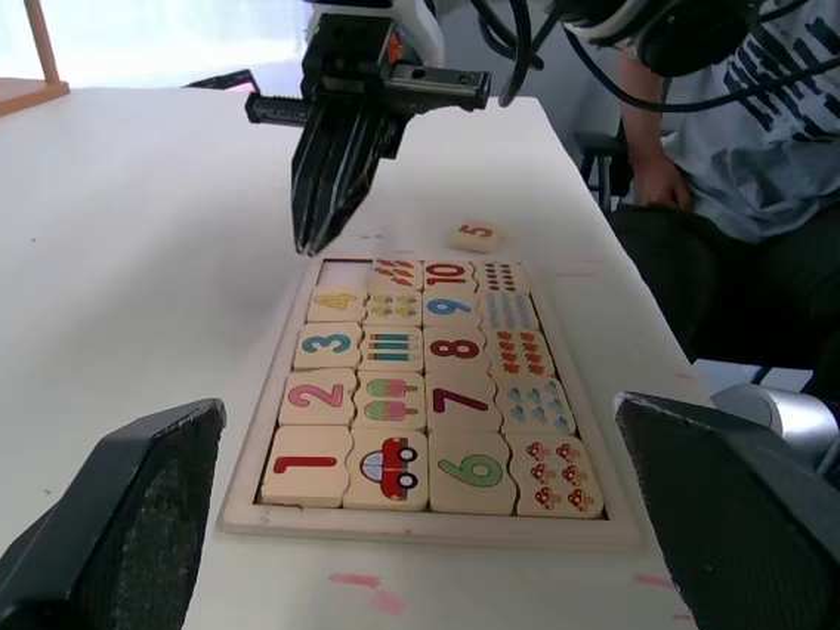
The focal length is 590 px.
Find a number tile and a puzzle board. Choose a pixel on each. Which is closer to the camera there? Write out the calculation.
Number tile: at (388, 469), depth: about 19.9 cm
Puzzle board: at (423, 414), depth: about 22.2 cm
Compare the depths: 19.9 < 22.2
Closer to the camera: number tile
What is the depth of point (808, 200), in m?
0.85
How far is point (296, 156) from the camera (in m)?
0.26
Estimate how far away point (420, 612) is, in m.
0.16
